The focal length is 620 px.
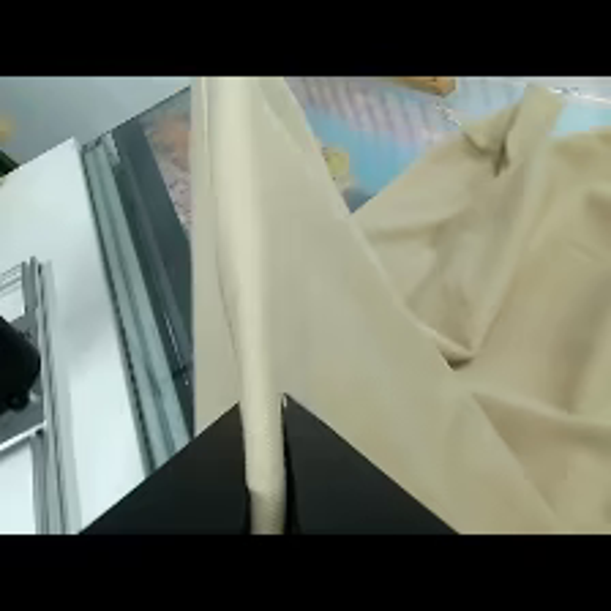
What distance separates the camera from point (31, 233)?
91.3cm

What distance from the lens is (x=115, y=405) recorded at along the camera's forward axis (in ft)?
1.979

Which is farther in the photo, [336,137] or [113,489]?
[336,137]

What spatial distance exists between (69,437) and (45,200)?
50.5 cm

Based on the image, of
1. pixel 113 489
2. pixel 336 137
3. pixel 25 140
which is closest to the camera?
pixel 113 489

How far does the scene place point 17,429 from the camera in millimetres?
621

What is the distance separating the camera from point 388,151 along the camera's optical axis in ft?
2.306

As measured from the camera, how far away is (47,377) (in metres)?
0.664

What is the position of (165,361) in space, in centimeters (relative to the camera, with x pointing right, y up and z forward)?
(-9.8, -2.2, 61.6)

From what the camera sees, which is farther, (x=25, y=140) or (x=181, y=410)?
(x=25, y=140)

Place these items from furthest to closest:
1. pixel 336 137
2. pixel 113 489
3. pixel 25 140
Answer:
1. pixel 25 140
2. pixel 336 137
3. pixel 113 489

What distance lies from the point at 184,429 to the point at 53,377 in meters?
0.197

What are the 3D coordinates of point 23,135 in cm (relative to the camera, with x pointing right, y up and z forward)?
(-41.7, 35.2, 108.3)

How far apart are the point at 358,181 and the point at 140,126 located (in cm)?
47.4

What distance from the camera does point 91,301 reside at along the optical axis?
0.736 metres

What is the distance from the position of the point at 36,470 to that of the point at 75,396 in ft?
0.274

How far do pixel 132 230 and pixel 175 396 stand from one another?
314 millimetres

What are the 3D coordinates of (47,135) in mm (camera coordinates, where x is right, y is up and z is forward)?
(-378, 355, 1091)

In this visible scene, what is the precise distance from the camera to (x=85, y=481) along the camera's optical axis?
1.827ft

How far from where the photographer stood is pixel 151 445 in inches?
21.74

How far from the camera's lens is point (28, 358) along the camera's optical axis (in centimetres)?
64.9

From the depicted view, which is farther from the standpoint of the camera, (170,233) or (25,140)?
(25,140)

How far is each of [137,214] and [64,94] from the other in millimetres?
368
